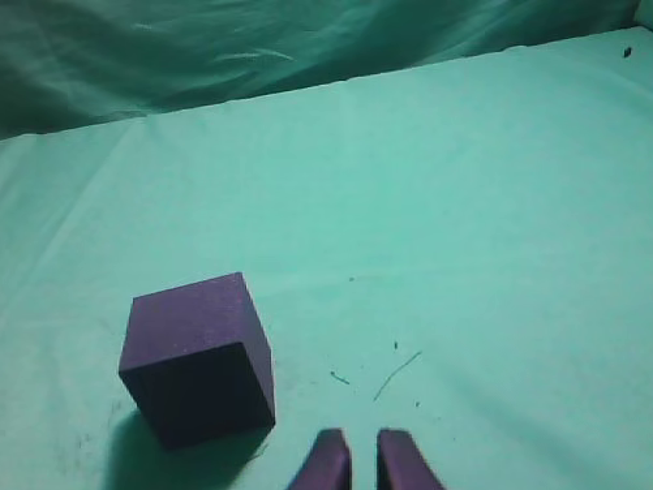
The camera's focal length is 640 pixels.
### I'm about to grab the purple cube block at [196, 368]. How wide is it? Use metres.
0.074 meters, roughly.

